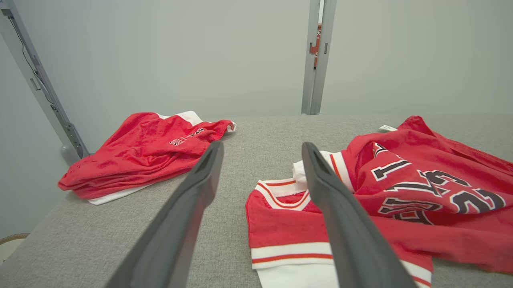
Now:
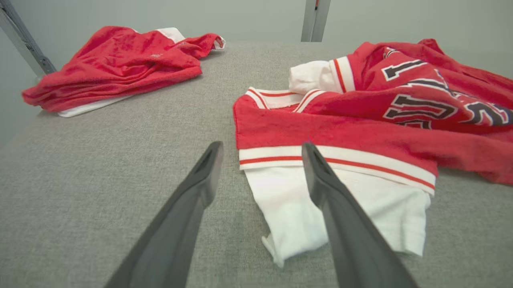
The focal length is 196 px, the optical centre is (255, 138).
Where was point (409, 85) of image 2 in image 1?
[395, 189]
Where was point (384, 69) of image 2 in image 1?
[373, 170]
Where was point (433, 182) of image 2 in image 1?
[428, 279]
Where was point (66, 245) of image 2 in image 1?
out of view
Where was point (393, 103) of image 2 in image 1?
[384, 203]
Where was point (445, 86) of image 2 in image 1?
[428, 186]
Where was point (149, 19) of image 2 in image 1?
[167, 93]
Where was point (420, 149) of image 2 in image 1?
[414, 245]
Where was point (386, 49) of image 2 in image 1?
[374, 145]
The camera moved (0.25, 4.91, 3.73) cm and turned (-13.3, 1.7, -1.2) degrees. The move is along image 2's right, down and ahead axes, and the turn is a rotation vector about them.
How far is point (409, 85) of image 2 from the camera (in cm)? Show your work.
Same point in image 1: (395, 189)
Lens distortion: small
Corrected for the turn = (395, 189) rotated by (13.3, -1.7, 1.2) degrees = (381, 145)
Disparity in y = 145 - 85 = 60 px
Pixels from centre = 145 - 138 = 7 px
Depth = (focal length × move down - pixels from centre × move ahead) / disparity = (196 × 4.91 - 7 × 3.73) / 60 = (962.36 - 26.11) / 60 = 936.25 / 60 = 15.6 cm
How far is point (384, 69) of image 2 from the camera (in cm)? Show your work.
Same point in image 1: (373, 170)
Lens distortion: small
Corrected for the turn = (373, 170) rotated by (13.3, -1.7, 1.2) degrees = (364, 126)
Disparity in y = 126 - 69 = 57 px
Pixels from centre = 126 - 138 = -12 px
Depth = (focal length × move down - pixels from centre × move ahead) / disparity = (196 × 4.91 - (-12) × 3.73) / 57 = (962.36 - (-44.76)) / 57 = 1007.12 / 57 = 17.7 cm
